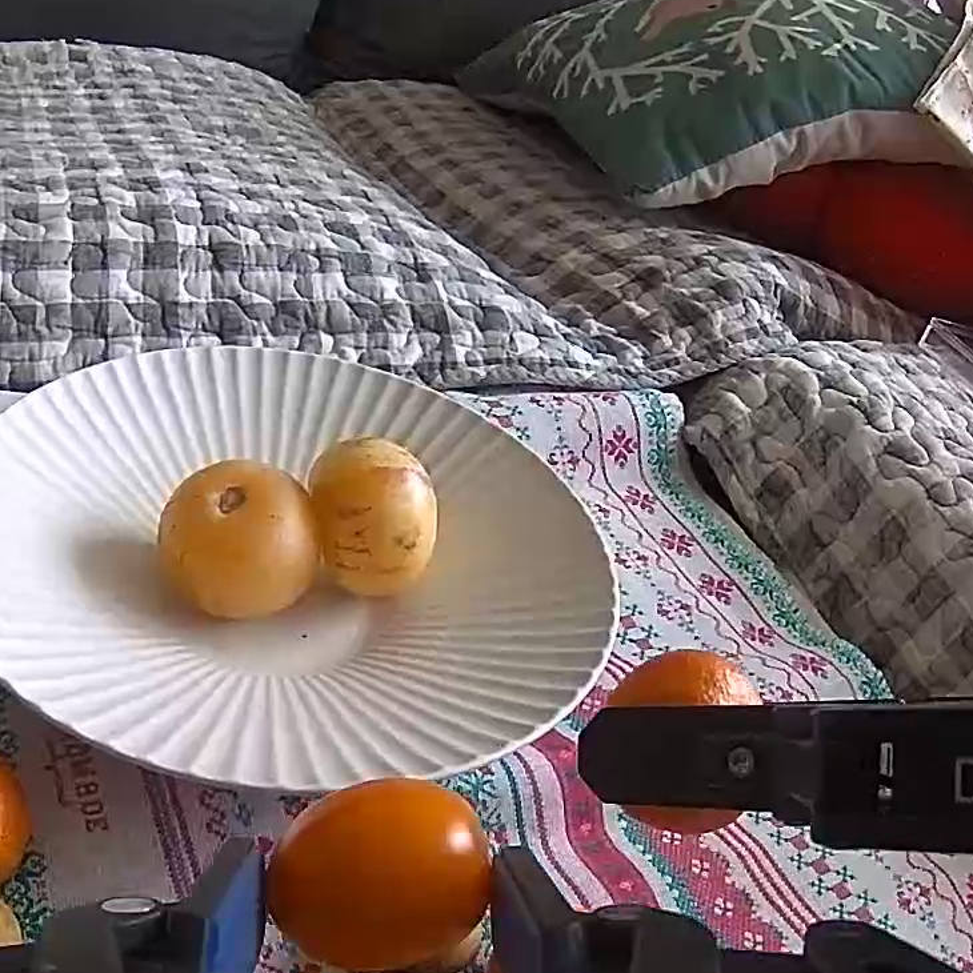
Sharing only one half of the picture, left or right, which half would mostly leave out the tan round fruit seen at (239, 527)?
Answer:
right
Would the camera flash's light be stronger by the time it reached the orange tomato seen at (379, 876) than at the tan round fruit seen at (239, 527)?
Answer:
yes
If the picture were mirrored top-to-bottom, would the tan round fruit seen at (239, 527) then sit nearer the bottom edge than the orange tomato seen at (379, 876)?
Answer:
yes
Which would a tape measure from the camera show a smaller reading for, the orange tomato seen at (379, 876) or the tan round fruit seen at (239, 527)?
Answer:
the orange tomato
